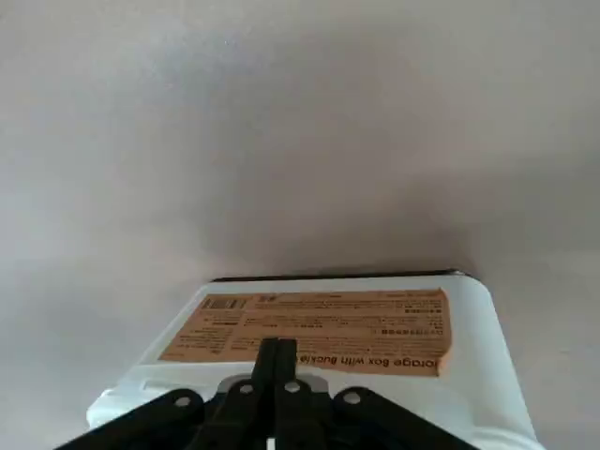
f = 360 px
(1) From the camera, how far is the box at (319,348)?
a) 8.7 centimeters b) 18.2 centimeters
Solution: b
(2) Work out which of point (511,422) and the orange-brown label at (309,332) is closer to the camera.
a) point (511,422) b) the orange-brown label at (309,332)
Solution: a
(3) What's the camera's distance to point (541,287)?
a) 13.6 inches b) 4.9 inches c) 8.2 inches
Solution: c
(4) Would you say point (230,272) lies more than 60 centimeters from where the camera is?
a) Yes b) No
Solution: b
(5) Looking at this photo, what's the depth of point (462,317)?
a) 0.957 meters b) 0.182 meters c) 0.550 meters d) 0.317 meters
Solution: b
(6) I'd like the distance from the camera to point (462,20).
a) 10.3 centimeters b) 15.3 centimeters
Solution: b
